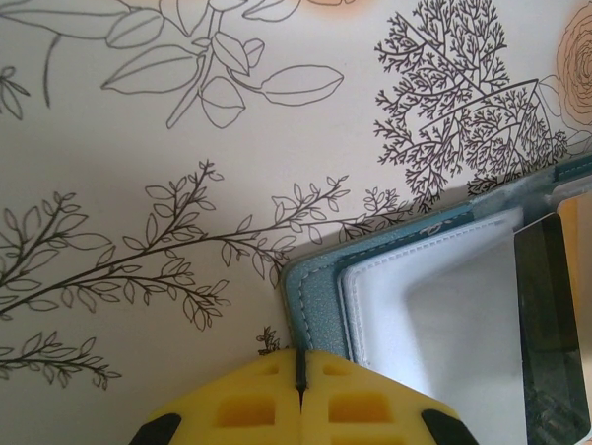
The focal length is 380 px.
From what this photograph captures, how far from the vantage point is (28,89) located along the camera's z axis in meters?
0.063

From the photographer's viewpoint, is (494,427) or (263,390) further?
(494,427)

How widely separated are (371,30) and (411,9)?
0.013m

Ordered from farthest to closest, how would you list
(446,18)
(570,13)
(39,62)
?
(570,13) > (446,18) > (39,62)

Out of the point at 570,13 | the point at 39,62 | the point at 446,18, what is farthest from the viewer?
the point at 570,13

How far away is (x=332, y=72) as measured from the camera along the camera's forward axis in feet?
0.287

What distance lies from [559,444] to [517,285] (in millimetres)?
65

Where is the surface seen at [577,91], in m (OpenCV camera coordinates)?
(0.095, -0.044, 0.129)

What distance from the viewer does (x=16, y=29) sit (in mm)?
61

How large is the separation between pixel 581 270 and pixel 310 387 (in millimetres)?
100

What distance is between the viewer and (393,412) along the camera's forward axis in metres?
0.062

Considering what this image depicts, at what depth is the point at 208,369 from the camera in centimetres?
8.5

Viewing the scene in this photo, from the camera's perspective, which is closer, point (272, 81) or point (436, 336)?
point (272, 81)

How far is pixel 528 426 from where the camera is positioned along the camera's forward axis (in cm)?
12.1

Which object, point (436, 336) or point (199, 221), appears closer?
point (199, 221)

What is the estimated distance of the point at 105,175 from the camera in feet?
0.230

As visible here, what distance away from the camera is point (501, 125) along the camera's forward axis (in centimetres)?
11.5

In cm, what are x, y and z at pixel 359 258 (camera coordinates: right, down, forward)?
(1.5, 0.9, 9.2)

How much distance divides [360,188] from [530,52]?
0.072m

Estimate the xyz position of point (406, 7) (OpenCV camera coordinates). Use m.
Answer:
(0.027, -0.052, 0.094)

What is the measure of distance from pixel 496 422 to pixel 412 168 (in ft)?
0.270

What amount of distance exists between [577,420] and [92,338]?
0.153m

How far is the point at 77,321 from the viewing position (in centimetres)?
7.1
